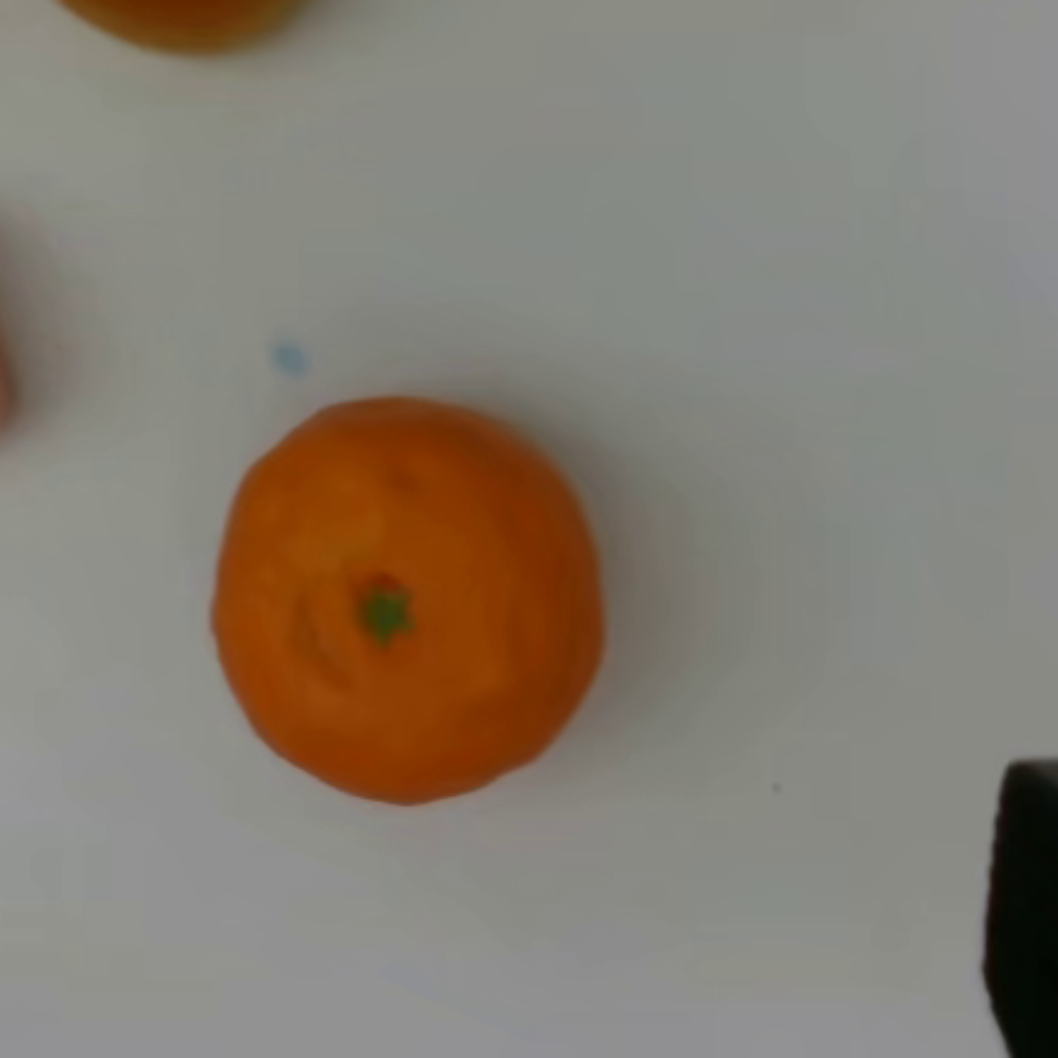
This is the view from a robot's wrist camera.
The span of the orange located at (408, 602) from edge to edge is 7 cm.
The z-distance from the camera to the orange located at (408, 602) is 26 cm.
